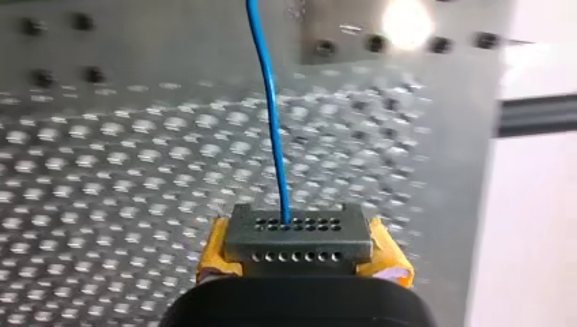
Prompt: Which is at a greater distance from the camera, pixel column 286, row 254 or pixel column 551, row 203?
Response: pixel column 551, row 203

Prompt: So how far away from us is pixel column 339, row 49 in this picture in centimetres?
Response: 25.0

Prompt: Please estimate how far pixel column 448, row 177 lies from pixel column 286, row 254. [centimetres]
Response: 21.0

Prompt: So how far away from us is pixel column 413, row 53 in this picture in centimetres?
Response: 25.6

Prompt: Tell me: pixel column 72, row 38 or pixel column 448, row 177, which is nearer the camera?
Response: pixel column 72, row 38

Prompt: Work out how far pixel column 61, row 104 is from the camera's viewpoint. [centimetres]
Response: 25.6

